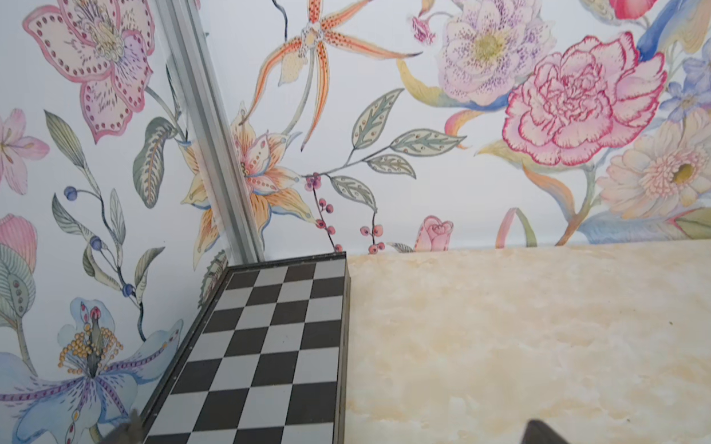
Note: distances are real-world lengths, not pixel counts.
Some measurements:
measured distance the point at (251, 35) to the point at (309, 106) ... 0.107m.
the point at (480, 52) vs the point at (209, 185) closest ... The point at (480, 52).
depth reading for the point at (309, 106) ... 0.495m.
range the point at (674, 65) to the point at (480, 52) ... 0.195m.
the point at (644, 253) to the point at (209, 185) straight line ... 0.545m.
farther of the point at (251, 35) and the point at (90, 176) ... The point at (251, 35).
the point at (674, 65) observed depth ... 0.423m.
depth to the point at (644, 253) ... 0.449m.
